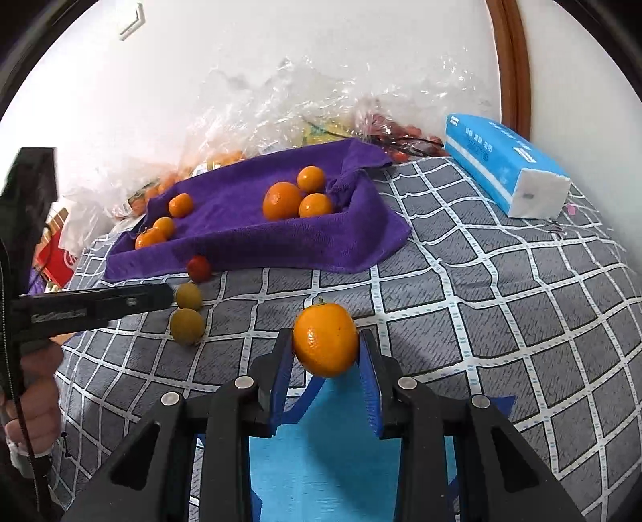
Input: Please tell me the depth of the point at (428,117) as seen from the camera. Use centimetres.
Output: 32.7 cm.
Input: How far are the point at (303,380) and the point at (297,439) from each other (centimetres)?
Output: 3.5 cm.
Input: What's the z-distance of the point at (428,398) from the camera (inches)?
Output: 2.5 in.
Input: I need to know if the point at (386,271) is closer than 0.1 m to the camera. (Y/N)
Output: N.
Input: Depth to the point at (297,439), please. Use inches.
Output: 3.9 in.
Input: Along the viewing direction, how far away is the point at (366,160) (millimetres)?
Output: 257 mm.
